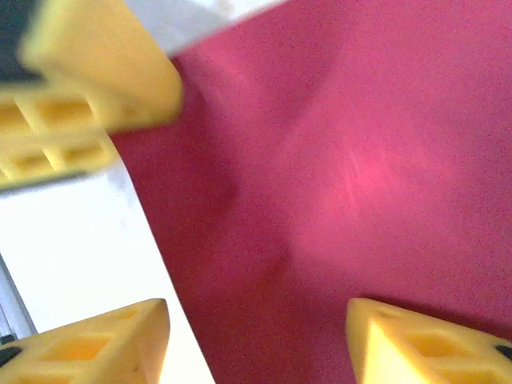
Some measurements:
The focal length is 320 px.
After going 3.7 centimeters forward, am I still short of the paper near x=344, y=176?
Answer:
No.
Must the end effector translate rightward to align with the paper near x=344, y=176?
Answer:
Yes.
